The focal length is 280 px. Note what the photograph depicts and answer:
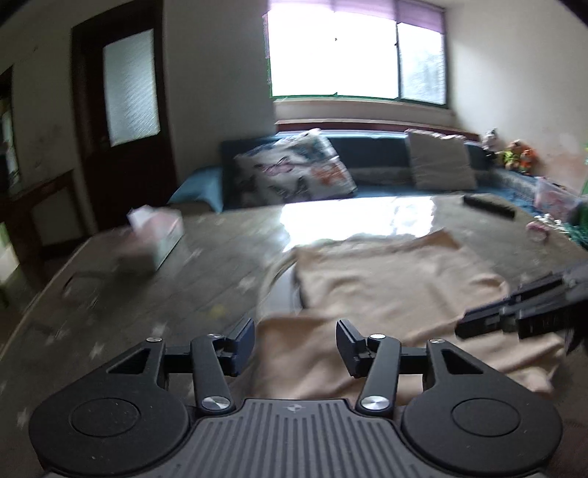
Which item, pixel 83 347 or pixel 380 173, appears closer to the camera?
pixel 83 347

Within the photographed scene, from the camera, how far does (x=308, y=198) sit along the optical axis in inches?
59.52

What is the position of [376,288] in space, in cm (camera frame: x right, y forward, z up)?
(10.5, 34.6, -3.7)

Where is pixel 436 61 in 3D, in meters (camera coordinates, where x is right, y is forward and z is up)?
(1.587, 2.202, 2.241)

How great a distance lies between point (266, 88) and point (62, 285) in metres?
1.822

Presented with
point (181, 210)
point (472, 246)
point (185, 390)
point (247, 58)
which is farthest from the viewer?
point (247, 58)

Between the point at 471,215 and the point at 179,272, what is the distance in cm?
63.1

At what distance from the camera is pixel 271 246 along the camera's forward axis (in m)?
0.455

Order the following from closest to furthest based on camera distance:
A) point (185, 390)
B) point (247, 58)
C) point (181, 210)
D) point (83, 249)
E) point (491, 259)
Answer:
1. point (185, 390)
2. point (491, 259)
3. point (83, 249)
4. point (181, 210)
5. point (247, 58)

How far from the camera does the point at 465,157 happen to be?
178.1 centimetres

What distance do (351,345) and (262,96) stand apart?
2.000 m

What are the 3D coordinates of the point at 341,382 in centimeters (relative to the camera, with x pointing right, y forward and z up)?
(3.9, 21.9, -10.6)

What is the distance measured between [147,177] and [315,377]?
7.328 feet

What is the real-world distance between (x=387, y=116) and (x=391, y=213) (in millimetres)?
2367

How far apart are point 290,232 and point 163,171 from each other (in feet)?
6.189

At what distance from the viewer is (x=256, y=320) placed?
0.306 meters

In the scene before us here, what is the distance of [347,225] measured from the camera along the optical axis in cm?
51.7

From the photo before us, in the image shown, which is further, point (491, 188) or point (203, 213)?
point (491, 188)

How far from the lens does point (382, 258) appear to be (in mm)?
409

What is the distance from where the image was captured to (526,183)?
60.02 inches

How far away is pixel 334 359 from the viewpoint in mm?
239

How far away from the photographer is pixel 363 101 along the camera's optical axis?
229.1 centimetres
